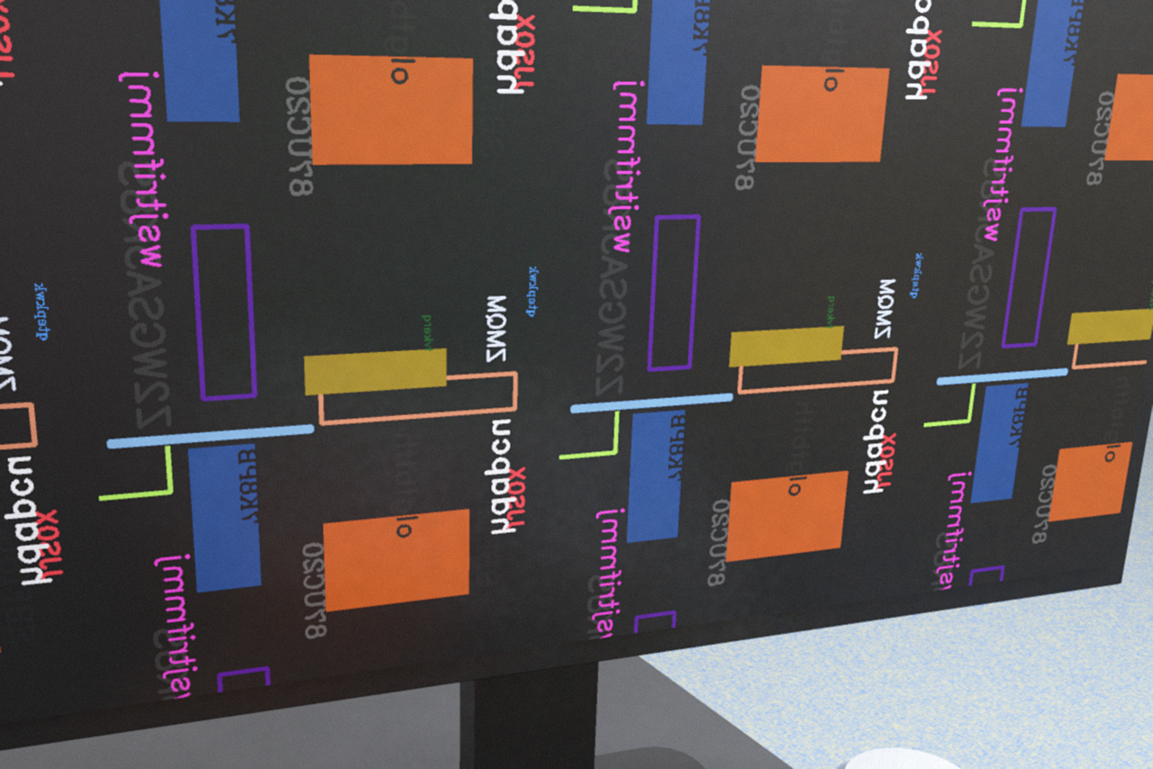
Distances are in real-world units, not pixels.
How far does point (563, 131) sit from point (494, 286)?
0.204 ft

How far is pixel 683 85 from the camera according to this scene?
0.447 metres

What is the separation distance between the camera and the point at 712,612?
51.8 centimetres

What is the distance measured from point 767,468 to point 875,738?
186.1 centimetres

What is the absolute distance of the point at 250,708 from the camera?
1.509ft

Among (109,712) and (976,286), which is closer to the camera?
(109,712)

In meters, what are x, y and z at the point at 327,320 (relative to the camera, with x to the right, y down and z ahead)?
(-0.088, -0.023, 0.427)

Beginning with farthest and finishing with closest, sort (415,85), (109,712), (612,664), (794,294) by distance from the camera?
1. (612,664)
2. (794,294)
3. (109,712)
4. (415,85)

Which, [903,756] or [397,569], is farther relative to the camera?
[397,569]

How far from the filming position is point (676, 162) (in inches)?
17.89

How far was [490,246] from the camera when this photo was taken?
44.0cm

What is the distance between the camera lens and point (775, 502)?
0.513 m

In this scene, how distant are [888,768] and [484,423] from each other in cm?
18.9

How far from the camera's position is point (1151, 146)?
52.6 cm

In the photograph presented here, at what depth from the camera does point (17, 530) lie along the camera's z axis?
16.23 inches

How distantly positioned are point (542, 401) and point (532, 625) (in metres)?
0.096

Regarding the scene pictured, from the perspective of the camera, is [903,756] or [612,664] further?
[612,664]

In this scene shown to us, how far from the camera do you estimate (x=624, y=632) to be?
506mm

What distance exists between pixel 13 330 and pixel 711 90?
0.259m

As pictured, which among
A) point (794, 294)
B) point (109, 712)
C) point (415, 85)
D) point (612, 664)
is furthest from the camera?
point (612, 664)

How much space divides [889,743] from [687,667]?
427 mm

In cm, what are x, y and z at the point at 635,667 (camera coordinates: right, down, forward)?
(3.6, 17.3, 73.4)

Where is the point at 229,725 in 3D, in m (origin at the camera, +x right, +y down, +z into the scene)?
(-0.191, 0.187, 0.661)
